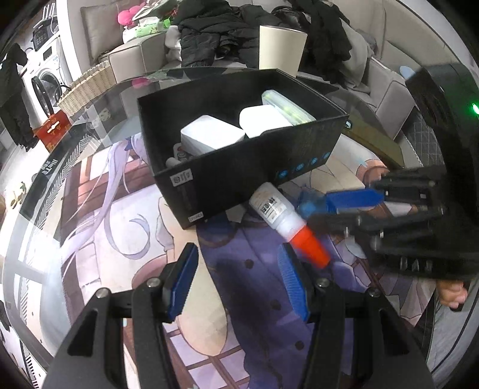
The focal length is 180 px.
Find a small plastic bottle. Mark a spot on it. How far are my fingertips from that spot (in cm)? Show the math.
Where the fingertips would meet: at (238, 247), depth ≈ 13.1 cm
Small plastic bottle: at (277, 211), depth ≈ 14.3 cm
Forward = object depth − fingertip depth = 14.3 − 13.1 = 1.2 cm
Right of the fingertips ≈ 3.1 cm
Down from the fingertips ≈ -2.5 cm
Distance = √(forward² + right² + down²) = √(1.2² + 3.1² + (-2.5)²) = 4.2 cm
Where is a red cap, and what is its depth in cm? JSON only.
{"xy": [305, 241], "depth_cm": 13.4}
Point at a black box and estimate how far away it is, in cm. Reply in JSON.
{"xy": [207, 184], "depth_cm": 11.6}
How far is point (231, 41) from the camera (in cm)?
55.0
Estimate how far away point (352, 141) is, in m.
0.23
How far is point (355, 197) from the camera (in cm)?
13.8
